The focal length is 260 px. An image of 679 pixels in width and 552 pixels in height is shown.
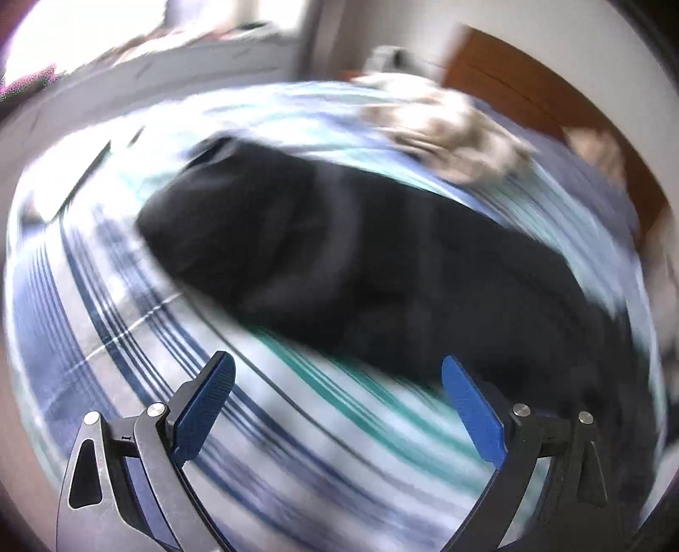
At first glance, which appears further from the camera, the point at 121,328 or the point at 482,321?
the point at 482,321

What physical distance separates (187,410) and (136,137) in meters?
0.351

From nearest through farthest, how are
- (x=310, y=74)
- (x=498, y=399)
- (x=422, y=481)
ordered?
(x=498, y=399) < (x=422, y=481) < (x=310, y=74)

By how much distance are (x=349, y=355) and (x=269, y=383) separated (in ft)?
0.152

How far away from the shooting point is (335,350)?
5.59 inches

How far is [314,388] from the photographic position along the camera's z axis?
0.127 m

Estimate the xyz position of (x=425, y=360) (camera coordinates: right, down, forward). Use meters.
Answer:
(0.051, 0.046, 0.147)

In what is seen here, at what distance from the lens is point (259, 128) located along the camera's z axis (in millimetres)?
273

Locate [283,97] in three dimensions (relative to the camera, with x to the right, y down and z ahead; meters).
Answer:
(-0.100, -0.330, 0.374)

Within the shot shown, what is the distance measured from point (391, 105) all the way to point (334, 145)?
0.238 metres

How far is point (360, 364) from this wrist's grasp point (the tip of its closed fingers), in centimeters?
1.9

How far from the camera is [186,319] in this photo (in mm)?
128

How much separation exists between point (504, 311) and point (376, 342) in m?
0.103

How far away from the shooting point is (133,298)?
0.123 meters

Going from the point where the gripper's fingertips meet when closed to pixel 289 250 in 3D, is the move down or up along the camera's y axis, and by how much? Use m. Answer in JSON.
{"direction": "up", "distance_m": 0.055}

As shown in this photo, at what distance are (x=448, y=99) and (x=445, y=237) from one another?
1.764 feet

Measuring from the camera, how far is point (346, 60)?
4.135 ft

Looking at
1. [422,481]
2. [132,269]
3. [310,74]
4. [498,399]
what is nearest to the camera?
[498,399]

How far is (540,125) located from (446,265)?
5.018 ft

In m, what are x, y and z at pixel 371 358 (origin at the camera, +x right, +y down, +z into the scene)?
(0.018, 0.042, 0.144)

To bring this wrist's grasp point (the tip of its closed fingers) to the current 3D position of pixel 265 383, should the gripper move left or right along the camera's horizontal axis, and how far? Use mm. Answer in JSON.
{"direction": "left", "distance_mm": 37}

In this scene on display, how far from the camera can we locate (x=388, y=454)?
0.116m

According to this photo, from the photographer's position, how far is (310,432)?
0.113 m

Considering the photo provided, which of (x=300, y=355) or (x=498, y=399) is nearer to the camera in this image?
(x=498, y=399)

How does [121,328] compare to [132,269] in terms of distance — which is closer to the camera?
[121,328]

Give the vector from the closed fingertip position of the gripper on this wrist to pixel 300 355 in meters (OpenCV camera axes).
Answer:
(-0.021, 0.004, 0.005)

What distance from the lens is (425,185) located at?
278mm
